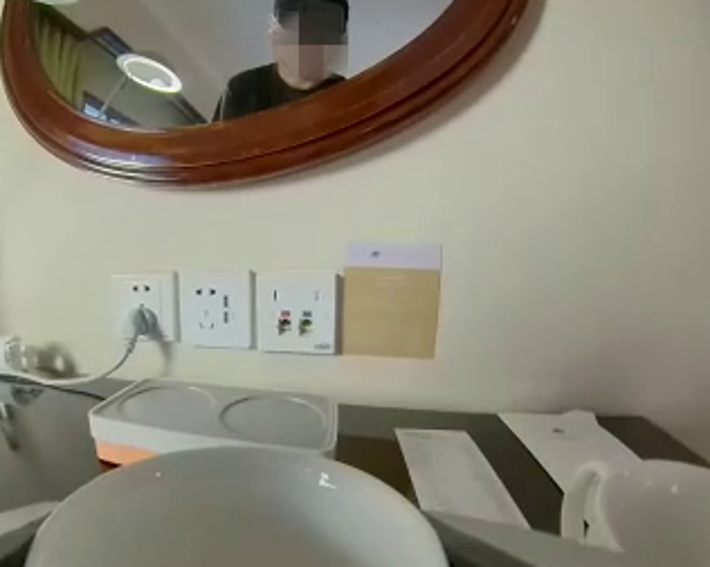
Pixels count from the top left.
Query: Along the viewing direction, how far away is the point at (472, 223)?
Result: 14.5 inches
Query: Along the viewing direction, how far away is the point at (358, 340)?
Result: 14.5 inches
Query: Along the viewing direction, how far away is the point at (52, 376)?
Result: 12.8 inches
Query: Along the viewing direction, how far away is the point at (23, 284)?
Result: 13.8 inches
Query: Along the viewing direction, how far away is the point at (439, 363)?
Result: 14.6 inches
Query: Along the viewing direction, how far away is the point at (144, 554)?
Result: 2.4 inches
